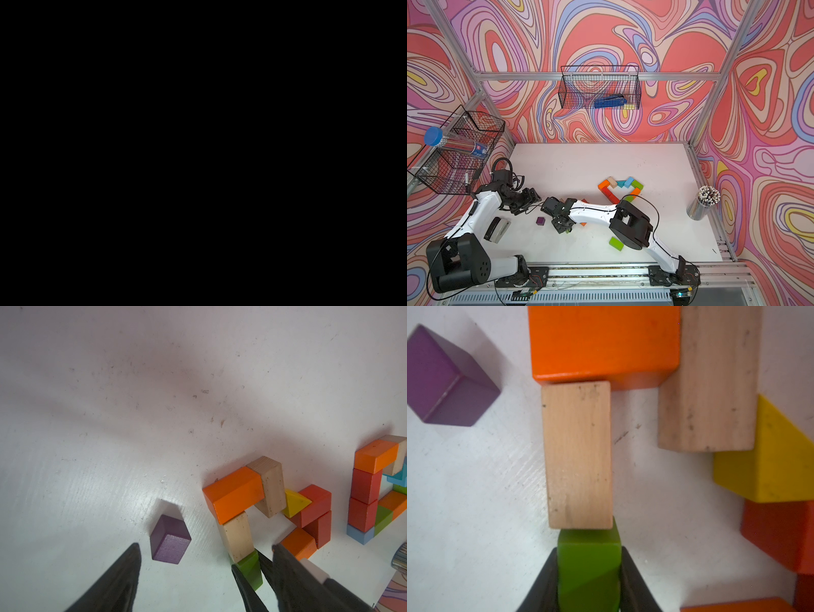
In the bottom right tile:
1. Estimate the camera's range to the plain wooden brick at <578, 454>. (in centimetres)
7.3 centimetres.
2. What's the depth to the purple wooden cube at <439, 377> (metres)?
0.068 metres.
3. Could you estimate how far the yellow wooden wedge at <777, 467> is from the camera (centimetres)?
7.6 centimetres.
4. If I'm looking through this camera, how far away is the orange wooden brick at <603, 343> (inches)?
2.7 inches.
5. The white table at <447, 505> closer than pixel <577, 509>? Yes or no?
No.
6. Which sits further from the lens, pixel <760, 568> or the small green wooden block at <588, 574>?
Pixel <760, 568>.
